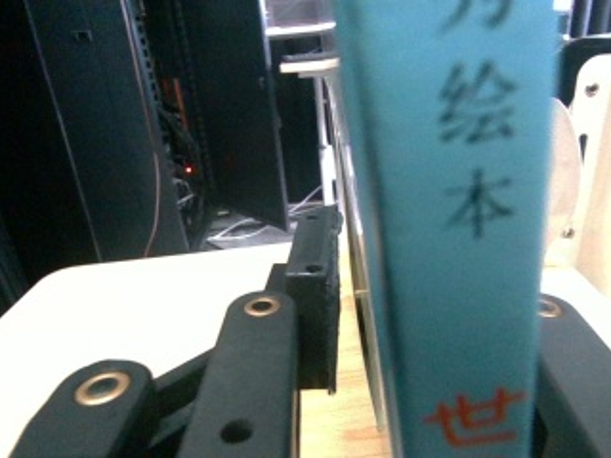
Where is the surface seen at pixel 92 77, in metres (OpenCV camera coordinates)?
(-0.608, -0.436, 1.239)

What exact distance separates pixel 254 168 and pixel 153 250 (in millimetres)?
535

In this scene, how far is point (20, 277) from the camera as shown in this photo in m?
1.24

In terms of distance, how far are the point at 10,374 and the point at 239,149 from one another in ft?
5.03

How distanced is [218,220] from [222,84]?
2.204 ft

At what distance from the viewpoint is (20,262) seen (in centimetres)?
125.0

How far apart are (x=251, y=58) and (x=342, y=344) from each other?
4.663ft

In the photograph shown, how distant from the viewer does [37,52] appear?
1207 millimetres

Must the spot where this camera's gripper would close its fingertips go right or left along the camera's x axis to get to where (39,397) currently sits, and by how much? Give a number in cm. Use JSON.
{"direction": "left", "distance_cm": 18.8}

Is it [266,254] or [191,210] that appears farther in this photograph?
[191,210]

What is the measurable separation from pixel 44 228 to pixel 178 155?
0.62 m

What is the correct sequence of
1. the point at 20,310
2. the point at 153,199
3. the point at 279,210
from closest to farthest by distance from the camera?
the point at 20,310
the point at 153,199
the point at 279,210

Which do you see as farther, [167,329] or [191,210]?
[191,210]

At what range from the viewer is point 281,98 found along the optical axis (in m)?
1.68

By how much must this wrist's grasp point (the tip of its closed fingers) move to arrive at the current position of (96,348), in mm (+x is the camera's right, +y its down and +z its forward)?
(-172, 80, 204)

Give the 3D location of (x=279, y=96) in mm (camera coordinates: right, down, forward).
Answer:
(-100, -531, 1673)

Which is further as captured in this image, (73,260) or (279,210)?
(279,210)

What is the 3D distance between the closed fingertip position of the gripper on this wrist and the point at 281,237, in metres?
1.73

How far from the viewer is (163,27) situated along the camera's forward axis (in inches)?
69.67

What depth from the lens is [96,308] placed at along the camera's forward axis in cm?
36.9

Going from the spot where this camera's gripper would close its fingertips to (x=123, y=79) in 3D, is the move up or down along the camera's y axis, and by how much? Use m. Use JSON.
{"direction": "up", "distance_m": 0.439}

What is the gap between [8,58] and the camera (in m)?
1.21

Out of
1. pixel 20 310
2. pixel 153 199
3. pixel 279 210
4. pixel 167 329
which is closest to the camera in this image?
pixel 167 329

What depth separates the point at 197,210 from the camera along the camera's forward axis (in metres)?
1.80

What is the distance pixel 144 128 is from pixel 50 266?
21.24 inches

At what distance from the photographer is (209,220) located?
1936 mm

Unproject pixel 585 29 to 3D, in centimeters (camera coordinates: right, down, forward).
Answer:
(129.2, -92.4, 180.2)
